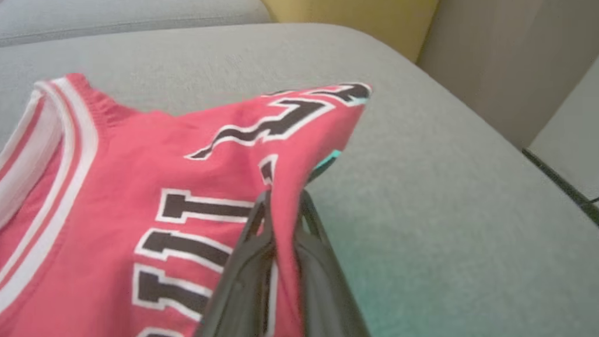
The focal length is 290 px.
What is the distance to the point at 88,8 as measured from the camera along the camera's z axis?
1.566 feet

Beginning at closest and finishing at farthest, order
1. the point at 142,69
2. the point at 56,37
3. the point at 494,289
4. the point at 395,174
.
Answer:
1. the point at 494,289
2. the point at 395,174
3. the point at 142,69
4. the point at 56,37

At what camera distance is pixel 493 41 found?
1.759 feet

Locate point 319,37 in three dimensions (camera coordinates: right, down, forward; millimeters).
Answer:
(26, -171, 381)

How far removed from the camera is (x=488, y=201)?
197 millimetres

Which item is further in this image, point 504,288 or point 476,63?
point 476,63

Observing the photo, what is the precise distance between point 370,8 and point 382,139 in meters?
0.444

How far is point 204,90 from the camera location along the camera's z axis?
0.831 feet

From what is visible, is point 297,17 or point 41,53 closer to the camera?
point 41,53

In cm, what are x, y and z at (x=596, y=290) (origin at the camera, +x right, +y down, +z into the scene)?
(16.3, 6.7, 15.8)

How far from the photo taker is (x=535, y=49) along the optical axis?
532mm

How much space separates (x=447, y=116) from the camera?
0.271 metres

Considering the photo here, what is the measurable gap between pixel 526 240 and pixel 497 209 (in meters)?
0.024

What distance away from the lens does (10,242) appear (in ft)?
0.418

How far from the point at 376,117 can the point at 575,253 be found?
0.160 meters

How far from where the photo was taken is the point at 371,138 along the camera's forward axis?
0.771 feet

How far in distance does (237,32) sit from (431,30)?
480 mm

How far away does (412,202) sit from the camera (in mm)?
192

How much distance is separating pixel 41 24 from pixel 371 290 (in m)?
0.640

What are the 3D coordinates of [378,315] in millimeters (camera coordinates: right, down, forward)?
(38, 71, 138)

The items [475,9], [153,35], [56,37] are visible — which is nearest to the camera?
[153,35]

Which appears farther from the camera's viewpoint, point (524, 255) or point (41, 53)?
point (41, 53)

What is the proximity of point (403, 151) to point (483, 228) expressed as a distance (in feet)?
0.249
